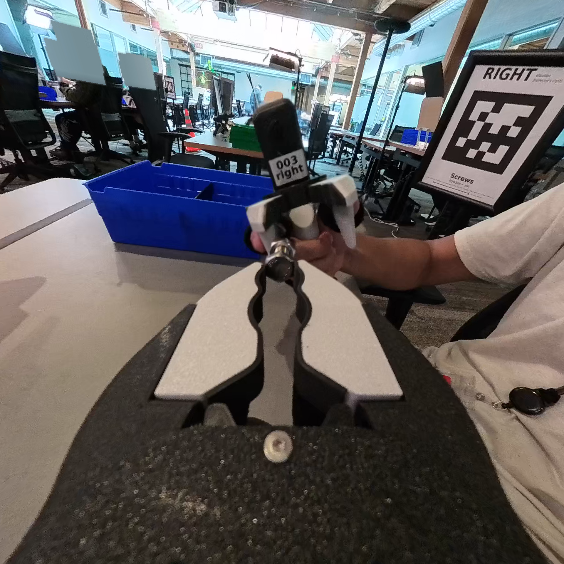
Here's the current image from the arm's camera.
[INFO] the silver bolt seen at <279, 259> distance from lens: 13 centimeters.
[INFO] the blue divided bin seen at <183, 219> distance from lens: 39 centimeters.
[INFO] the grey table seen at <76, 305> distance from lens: 30 centimeters.
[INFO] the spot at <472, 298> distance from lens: 182 centimeters.
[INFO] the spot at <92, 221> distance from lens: 48 centimeters.
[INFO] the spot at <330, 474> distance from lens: 5 centimeters.
